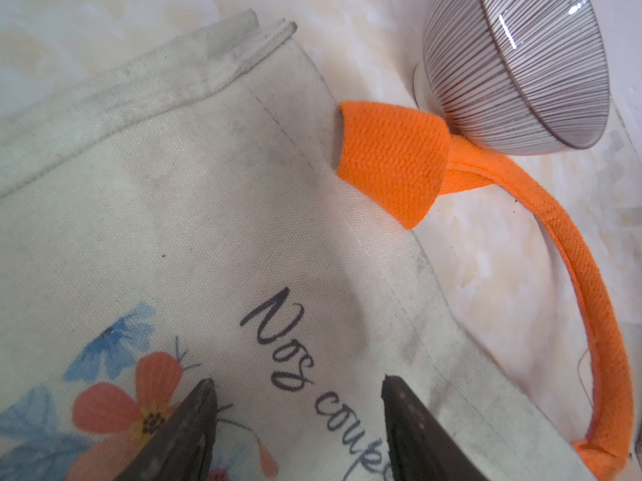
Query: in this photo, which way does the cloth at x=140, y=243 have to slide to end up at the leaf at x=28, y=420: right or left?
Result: left
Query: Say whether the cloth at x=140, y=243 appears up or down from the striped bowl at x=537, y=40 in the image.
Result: down
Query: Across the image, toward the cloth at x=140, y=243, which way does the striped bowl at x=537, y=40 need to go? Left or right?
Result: left
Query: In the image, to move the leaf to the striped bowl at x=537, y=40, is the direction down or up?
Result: up
